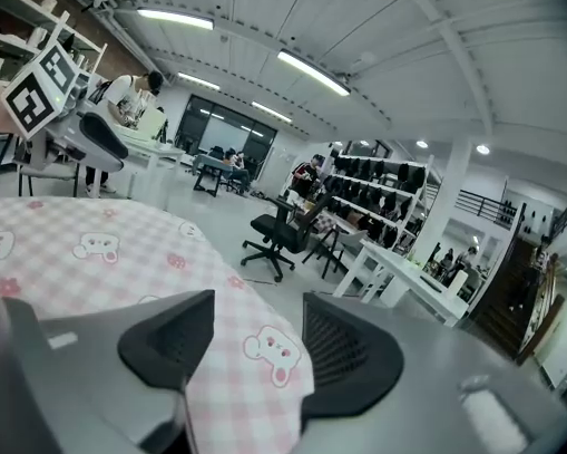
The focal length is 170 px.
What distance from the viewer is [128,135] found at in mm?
933

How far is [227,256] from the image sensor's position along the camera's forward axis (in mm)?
1650

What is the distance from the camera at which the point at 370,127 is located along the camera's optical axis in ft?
10.214

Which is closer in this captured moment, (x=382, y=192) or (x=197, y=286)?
(x=197, y=286)

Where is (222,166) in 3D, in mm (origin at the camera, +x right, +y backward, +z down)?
(-1157, -2921, -1149)

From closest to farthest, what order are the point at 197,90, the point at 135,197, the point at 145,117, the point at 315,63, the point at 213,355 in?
the point at 213,355 < the point at 145,117 < the point at 135,197 < the point at 315,63 < the point at 197,90

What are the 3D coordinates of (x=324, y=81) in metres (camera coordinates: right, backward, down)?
(0.653, -1.880, -2.020)

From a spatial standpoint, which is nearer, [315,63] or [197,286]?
[197,286]

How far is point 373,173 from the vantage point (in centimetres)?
248.5

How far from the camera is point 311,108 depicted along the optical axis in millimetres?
3586

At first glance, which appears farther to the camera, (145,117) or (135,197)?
(135,197)

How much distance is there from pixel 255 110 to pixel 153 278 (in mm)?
5409

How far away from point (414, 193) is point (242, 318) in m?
2.375

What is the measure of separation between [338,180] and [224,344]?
3259mm

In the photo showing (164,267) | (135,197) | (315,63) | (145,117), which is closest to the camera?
(164,267)

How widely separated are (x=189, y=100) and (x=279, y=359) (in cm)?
598.7

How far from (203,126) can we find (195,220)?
3.877 metres

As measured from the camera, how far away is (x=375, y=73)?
5.365ft

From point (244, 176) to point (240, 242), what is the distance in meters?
2.793

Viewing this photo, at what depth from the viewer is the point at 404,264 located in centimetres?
104.2

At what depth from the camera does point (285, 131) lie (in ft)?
15.136

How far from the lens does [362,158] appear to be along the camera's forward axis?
264.6 cm

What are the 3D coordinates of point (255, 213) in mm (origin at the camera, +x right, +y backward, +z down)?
(-575, -3436, -276)
